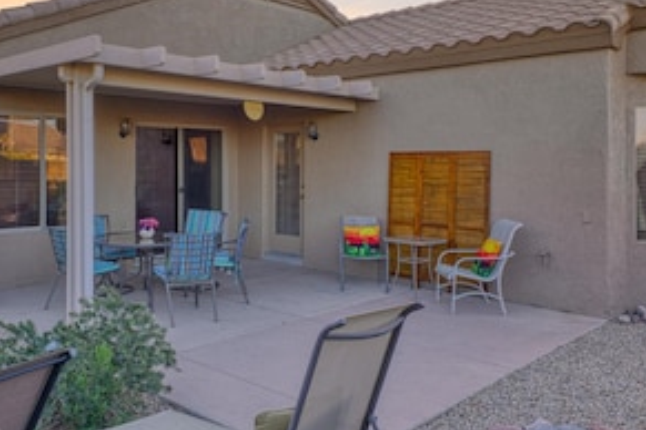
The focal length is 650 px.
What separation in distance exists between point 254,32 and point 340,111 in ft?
9.07

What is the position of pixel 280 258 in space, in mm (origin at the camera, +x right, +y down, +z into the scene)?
(-807, 747, 11525)

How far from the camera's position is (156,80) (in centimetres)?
701

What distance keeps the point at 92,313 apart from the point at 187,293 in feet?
13.0

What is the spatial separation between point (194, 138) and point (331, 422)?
9034 millimetres

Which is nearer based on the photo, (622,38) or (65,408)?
(65,408)

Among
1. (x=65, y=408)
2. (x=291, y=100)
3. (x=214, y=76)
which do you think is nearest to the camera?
(x=65, y=408)

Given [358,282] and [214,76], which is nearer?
[214,76]

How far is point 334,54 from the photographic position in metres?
10.6

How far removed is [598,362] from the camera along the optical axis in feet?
20.7

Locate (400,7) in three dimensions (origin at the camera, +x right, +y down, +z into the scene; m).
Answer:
(1.39, -3.90, 12.17)

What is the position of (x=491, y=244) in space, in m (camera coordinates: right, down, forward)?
(2.00, 0.34, 8.24)

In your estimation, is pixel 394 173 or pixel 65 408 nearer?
pixel 65 408

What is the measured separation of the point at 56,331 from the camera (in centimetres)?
443

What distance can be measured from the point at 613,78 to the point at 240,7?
6.24m

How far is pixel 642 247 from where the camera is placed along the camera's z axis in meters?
8.45

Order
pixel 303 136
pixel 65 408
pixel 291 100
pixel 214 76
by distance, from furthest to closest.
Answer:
pixel 303 136, pixel 291 100, pixel 214 76, pixel 65 408

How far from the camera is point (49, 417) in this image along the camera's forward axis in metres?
4.15

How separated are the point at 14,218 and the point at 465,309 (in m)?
6.21

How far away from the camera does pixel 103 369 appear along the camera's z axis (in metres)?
4.05

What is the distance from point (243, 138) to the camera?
1177cm

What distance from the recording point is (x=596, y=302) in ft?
26.7

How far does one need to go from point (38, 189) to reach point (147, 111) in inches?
86.8
